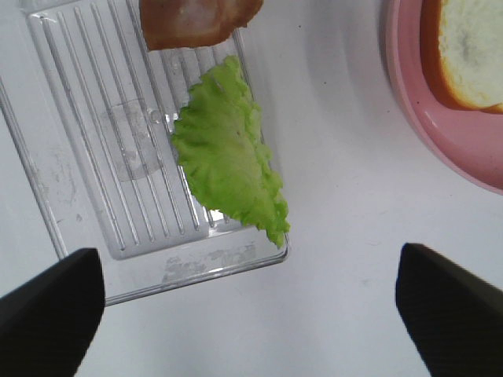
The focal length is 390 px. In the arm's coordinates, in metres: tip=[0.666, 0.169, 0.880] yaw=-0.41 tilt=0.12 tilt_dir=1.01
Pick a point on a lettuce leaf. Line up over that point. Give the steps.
Lettuce leaf: at (224, 157)
Where the gripper would land: (242, 169)
Offset right in the image ≈ -0.012 m
Offset up in the image ≈ 0.007 m
Image right, in the arm's axes = (cos(yaw), sin(yaw)) = (cos(-0.41), sin(-0.41)) = (0.917, -0.399)
Image up, in the arm's axes = (-sin(yaw), cos(yaw)) = (0.399, 0.917)
Move = offset right × image right + offset up × image up = -0.012 × (0.917, -0.399) + 0.007 × (0.399, 0.917) = (-0.008, 0.011) m
New position = tip + move = (0.666, 0.169) + (-0.008, 0.011) = (0.658, 0.180) m
Length of the move = √((-0.008)² + 0.011²) = 0.014 m
Lined up to begin with (within 0.02 m)? 0.014 < 0.02, so yes
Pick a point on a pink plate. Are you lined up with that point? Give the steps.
Pink plate: at (465, 139)
Where the gripper would land: (242, 169)
Offset right in the image ≈ 0.150 m
Offset up in the image ≈ 0.021 m
Image right, in the arm's axes = (cos(yaw), sin(yaw)) = (cos(-0.41), sin(-0.41)) = (0.917, -0.399)
Image up, in the arm's axes = (-sin(yaw), cos(yaw)) = (0.399, 0.917)
Move = offset right × image right + offset up × image up = 0.150 × (0.917, -0.399) + 0.021 × (0.399, 0.917) = (0.146, -0.041) m
New position = tip + move = (0.666, 0.169) + (0.146, -0.041) = (0.812, 0.128) m
Length of the move = √(0.146² + (-0.041)²) = 0.152 m
Lined up (within 0.02 m)? 0.152 ≥ 0.02, so no
